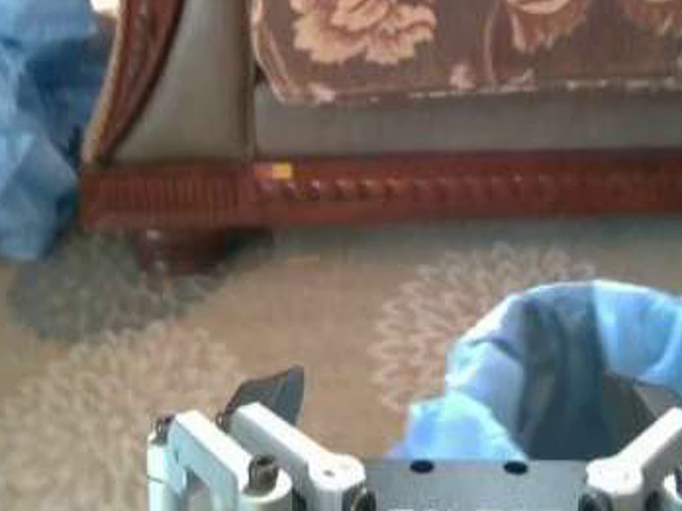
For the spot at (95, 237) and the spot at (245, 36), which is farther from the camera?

spot at (95, 237)

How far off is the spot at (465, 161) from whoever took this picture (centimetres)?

98.5

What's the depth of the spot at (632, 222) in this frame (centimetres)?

112.4

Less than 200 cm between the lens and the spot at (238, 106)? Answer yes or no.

yes

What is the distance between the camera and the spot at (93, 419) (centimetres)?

88.0

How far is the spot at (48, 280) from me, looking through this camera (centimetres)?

111.8

